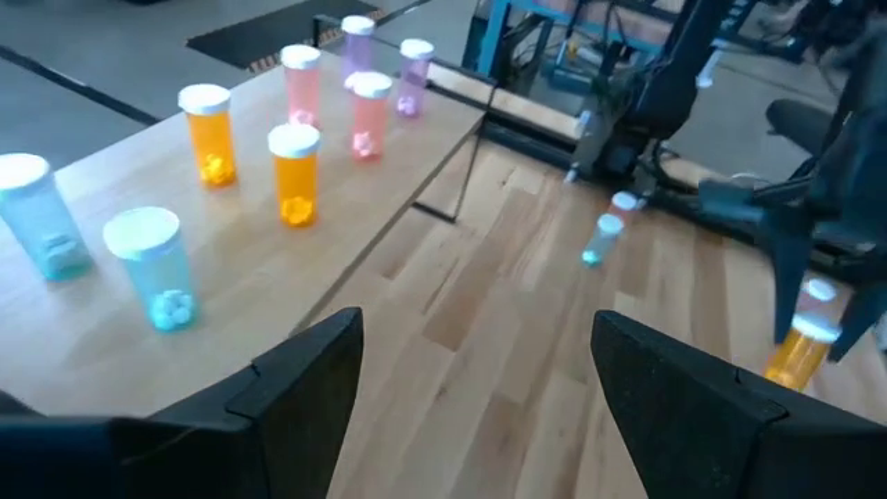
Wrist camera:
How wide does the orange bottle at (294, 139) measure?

~0.023 m

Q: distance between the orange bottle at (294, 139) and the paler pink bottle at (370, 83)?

~0.094 m

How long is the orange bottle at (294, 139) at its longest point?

~0.064 m

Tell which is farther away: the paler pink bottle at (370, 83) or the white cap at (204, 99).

The paler pink bottle

